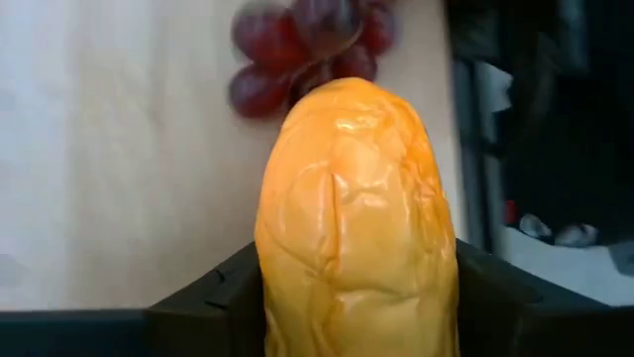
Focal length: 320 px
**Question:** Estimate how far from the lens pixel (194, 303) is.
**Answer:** It's about 6 cm away.

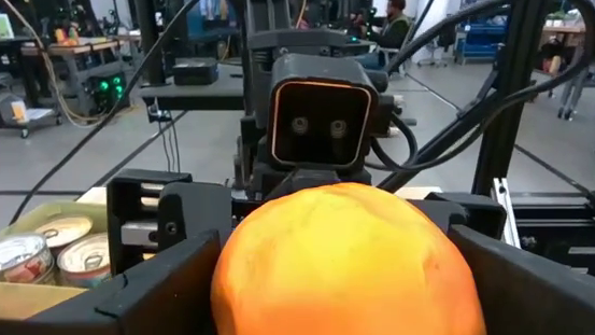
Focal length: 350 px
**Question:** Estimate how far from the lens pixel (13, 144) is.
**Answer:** It's about 337 cm away.

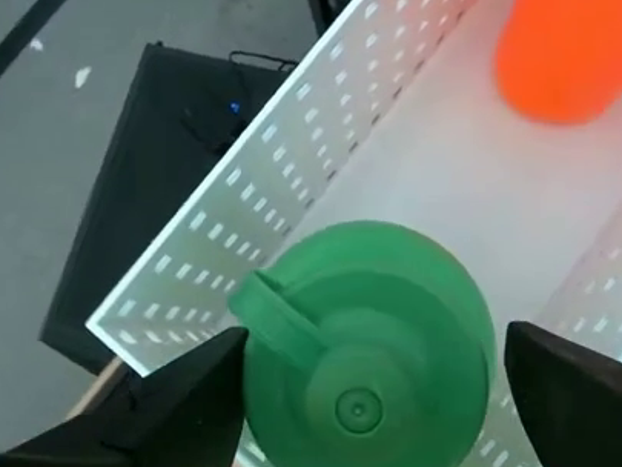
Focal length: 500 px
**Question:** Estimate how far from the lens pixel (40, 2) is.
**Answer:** It's about 138 cm away.

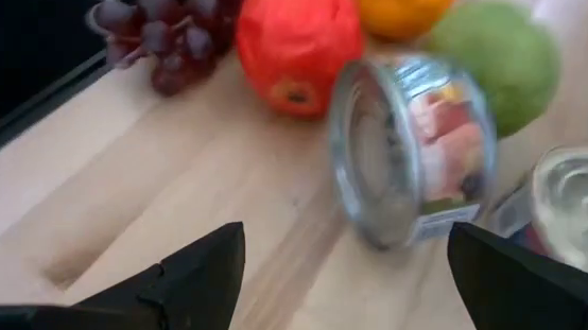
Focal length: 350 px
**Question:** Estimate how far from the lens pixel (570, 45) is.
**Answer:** It's about 27 cm away.

